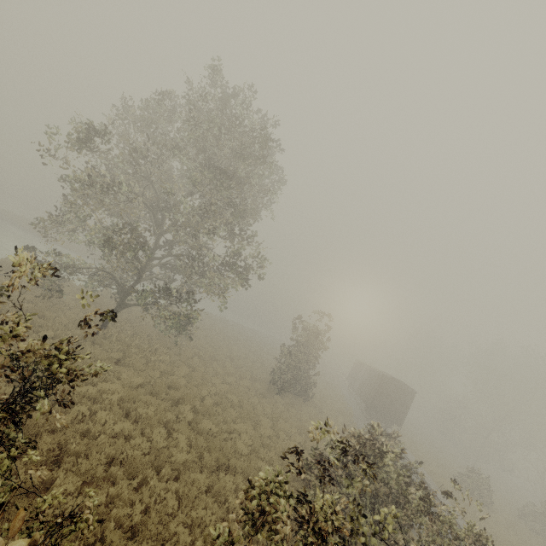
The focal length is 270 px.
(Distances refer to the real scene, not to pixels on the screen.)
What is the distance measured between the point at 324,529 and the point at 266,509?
0.96m

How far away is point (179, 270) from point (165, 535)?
13564 mm

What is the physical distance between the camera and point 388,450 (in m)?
8.90

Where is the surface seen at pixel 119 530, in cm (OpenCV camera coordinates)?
(-308, 514, 545)

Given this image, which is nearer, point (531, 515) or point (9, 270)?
point (9, 270)

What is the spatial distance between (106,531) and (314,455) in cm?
619

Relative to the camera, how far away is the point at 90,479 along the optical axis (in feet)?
21.9

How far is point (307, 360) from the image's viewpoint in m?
23.5

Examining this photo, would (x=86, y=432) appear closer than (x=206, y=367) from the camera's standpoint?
Yes

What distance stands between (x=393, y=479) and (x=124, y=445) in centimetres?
861

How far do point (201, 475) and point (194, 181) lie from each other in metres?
10.5

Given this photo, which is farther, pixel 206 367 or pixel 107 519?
pixel 206 367

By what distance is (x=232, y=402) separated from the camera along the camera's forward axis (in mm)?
14508

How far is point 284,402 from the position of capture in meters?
19.2

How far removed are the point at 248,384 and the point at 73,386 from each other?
16.8 m

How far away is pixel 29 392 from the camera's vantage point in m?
3.33

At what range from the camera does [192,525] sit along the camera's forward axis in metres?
6.72

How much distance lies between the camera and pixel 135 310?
2175 centimetres

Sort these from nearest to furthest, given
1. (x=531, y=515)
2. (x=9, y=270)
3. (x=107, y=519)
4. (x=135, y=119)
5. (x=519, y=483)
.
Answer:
(x=107, y=519) < (x=135, y=119) < (x=9, y=270) < (x=531, y=515) < (x=519, y=483)

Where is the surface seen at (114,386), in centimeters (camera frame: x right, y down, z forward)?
(-584, 417, 1007)

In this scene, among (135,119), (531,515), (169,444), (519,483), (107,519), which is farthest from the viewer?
(519,483)

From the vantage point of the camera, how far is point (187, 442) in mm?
9664
